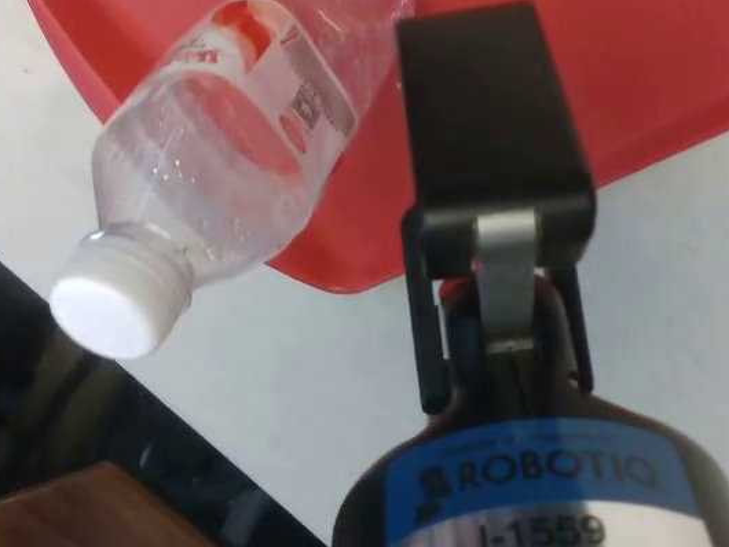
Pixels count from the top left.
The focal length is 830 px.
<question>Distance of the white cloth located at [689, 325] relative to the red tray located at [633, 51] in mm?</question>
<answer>164 millimeters</answer>
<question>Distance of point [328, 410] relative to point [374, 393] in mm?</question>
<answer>46 millimeters</answer>
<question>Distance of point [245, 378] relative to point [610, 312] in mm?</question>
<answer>269 millimeters</answer>
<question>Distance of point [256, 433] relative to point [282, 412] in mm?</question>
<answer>42 millimeters</answer>
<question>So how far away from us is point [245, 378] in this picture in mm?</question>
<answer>608 millimeters</answer>
